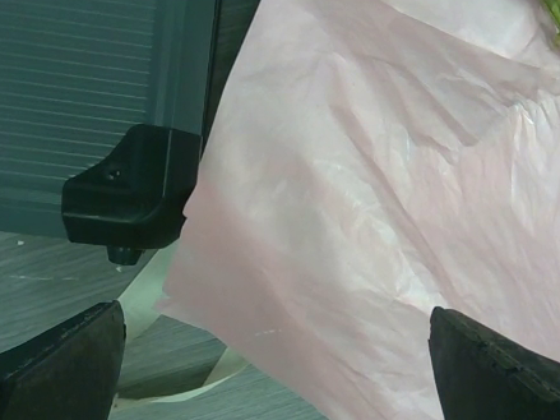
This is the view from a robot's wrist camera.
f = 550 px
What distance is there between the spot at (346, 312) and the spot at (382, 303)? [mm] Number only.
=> 18
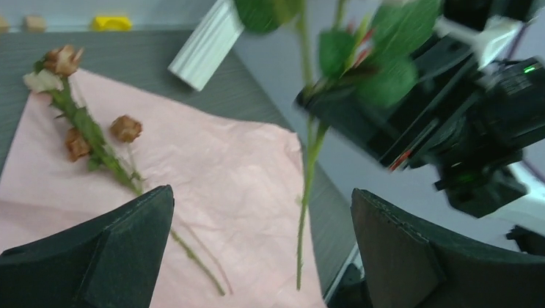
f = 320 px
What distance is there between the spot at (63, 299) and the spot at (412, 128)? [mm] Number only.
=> 223
